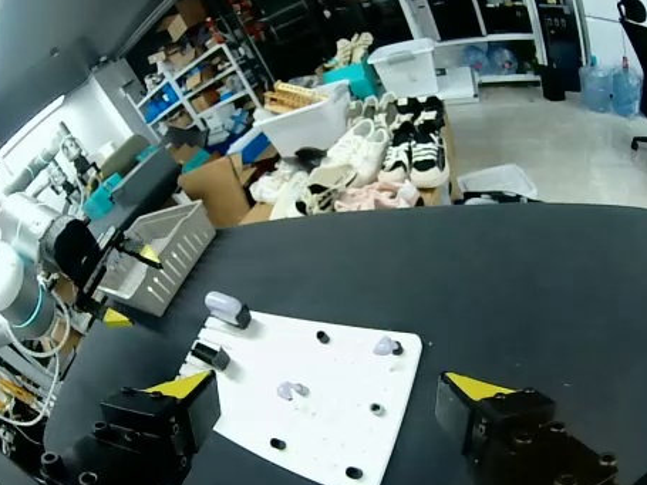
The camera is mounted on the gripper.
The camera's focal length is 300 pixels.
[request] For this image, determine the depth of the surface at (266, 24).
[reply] roughly 300.1 centimetres
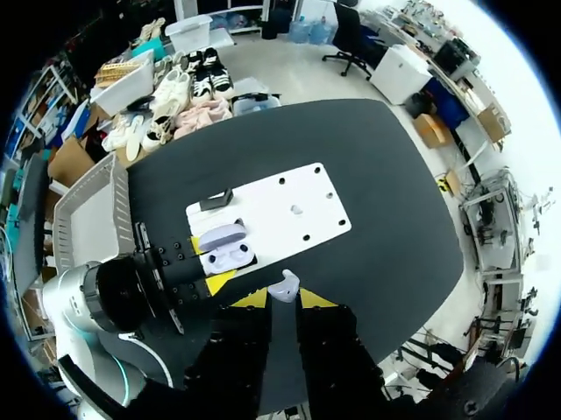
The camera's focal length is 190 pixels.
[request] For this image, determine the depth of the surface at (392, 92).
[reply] roughly 145.1 centimetres
